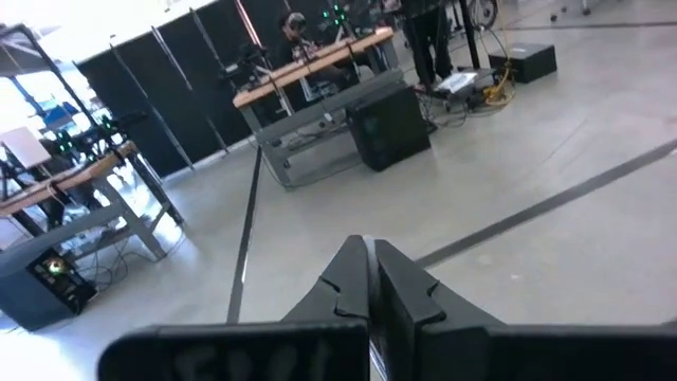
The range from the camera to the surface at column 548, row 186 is 62.9in.
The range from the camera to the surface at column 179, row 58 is 160.4in.
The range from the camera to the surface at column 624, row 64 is 91.1in.
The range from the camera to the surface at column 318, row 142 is 107.7in.
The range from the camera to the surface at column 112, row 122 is 111.5in.
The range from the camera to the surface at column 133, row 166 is 109.7in.
